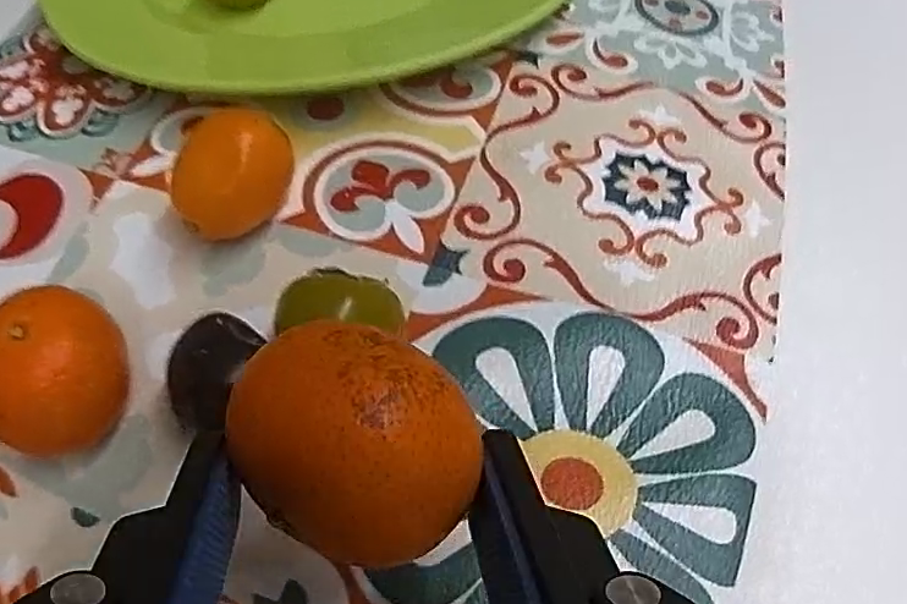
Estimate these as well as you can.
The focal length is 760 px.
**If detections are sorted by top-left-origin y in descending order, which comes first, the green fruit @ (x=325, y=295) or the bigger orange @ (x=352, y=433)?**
the bigger orange

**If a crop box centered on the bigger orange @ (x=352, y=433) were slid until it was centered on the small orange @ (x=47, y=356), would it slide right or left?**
left

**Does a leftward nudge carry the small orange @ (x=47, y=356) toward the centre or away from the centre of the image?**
away from the centre

